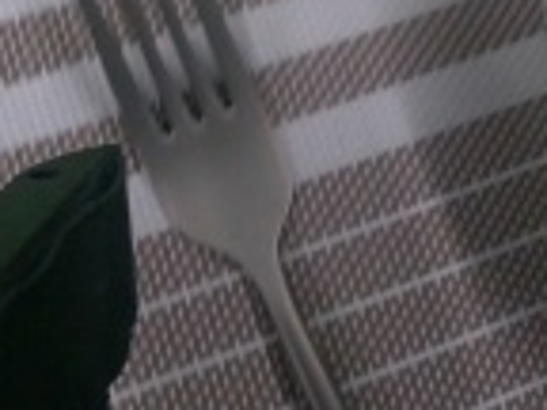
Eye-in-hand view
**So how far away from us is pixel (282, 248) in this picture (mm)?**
Looks like 152 mm.

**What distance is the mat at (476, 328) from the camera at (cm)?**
Close to 15.2 cm.

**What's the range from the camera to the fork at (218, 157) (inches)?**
Estimated at 5.9 in.

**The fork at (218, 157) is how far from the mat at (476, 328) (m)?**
I get 0.057 m.

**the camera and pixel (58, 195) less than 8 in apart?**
Yes

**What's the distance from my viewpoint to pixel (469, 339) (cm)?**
It's about 15.2 cm away.

